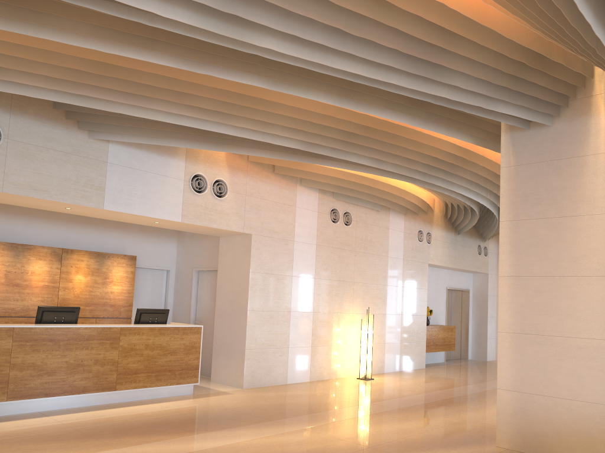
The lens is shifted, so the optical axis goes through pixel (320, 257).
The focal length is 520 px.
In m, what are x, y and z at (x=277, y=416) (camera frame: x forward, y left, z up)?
(6.77, 0.56, -2.06)

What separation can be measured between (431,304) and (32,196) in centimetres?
1040

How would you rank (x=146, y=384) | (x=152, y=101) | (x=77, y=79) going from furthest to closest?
(x=146, y=384)
(x=152, y=101)
(x=77, y=79)

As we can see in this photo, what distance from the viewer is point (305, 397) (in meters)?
8.17

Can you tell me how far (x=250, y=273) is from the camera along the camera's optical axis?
8869 millimetres

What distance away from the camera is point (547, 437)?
540 cm

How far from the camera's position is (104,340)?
6.98 m

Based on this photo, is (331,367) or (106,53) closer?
(106,53)

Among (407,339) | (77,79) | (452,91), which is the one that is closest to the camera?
(452,91)

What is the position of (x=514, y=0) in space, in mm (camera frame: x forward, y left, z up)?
(4069, -1504, 1990)

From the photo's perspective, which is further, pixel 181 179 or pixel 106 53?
pixel 181 179

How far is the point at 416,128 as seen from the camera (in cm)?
721

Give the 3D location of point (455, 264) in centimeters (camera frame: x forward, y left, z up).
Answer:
(1424, -367, -21)

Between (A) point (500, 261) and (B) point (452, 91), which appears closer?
(B) point (452, 91)

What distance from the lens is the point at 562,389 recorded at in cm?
534

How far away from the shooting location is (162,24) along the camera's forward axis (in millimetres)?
3975

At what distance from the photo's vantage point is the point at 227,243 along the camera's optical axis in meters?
9.35

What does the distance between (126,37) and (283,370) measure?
639 centimetres

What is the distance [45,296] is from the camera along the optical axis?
336 inches

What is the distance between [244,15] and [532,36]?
271cm

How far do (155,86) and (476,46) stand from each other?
342 centimetres

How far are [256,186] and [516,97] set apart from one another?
4848 mm

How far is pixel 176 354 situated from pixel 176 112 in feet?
11.9
